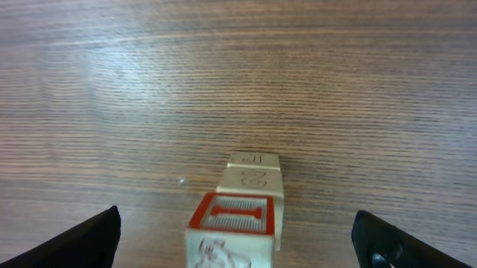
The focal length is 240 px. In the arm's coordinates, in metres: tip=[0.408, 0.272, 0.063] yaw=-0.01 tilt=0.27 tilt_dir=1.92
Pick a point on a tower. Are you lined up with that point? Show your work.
Tower: pixel (235, 216)
Where the gripper would land: (235, 222)
Gap right in the image ≈ 0.000 m
Gap up in the image ≈ 0.005 m
Image right, in the arm's axes = (cos(yaw), sin(yaw)) = (cos(-0.01), sin(-0.01)) = (1.000, -0.010)
Image up, in the arm's axes = (-sin(yaw), cos(yaw)) = (0.010, 1.000)
Move = gap right × image right + gap up × image up = 0.000 × (1.000, -0.010) + 0.005 × (0.010, 1.000) = (0.000, 0.005) m
Goal = tip + move = (0.408, 0.272) + (0.000, 0.005) = (0.408, 0.277) m
Length of the move = √(0.000² + 0.005²) = 0.005 m
Lined up (within 0.02 m)? 0.005 < 0.02, so yes
